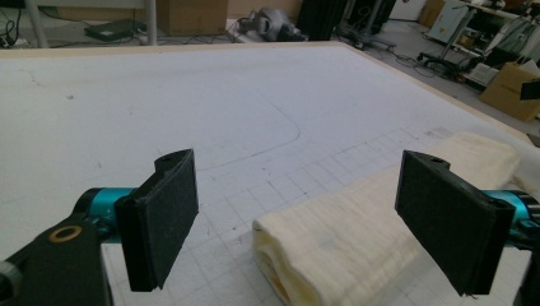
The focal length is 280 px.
How far is point (36,213) from where the picture was taken?
A: 0.162 m B: 0.337 m
A

how far away is point (361,28) from the camera in this shot
A: 4.956 m B: 3.476 m
B

Please tell me the depth of point (414,112) as seen from the camera.
A: 1.506 m B: 0.399 m C: 0.622 m D: 0.968 m
B

Work out whether point (218,154) or point (31,33) is the more distant one.
A: point (31,33) B: point (218,154)
A

Report the depth value at point (250,237).
A: 0.180 m B: 0.384 m
A

depth from camera for point (510,175)
A: 0.094 m B: 0.055 m C: 0.273 m D: 0.160 m
C

